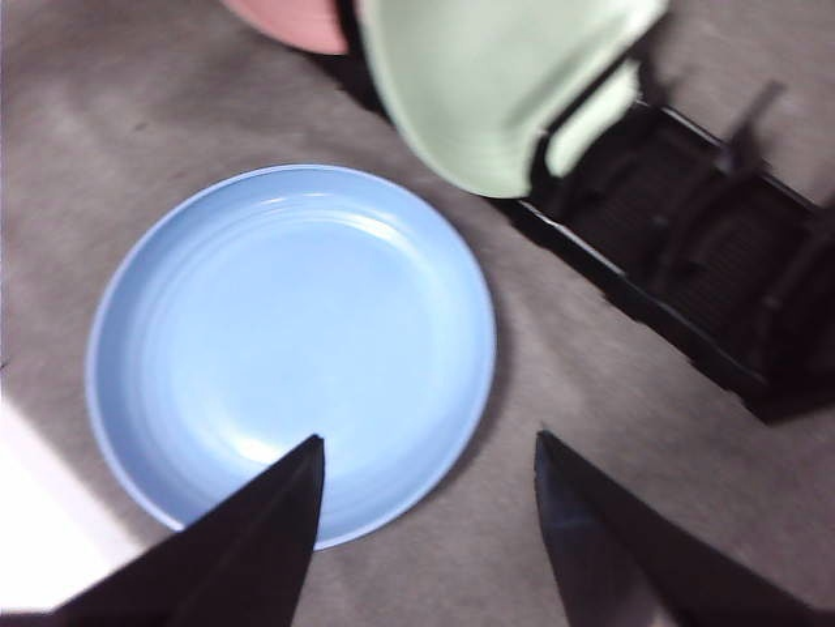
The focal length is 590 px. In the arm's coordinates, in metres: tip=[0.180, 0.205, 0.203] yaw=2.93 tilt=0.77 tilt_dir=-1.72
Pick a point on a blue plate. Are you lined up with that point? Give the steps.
Blue plate: at (303, 301)
Going straight down, the gripper lands at: (447, 514)
Error right in the image ~ -0.078 m
Error up in the image ~ 0.109 m
Image right, in the arm's axes = (cos(yaw), sin(yaw)) = (cos(2.93), sin(2.93)) = (-0.978, 0.210)
Image up, in the arm's axes = (-sin(yaw), cos(yaw)) = (-0.210, -0.978)
Move = error right * image right + error up * image up = -0.078 * (-0.978, 0.210) + 0.109 * (-0.210, -0.978) = (0.053, -0.123) m
Target = tip + move = (0.180, 0.205) + (0.053, -0.123) = (0.233, 0.082) m
Length of the move = sqrt(0.053**2 + (-0.123)**2) = 0.134 m
Lined up (within 0.02 m)? 0.134 >= 0.02, so no
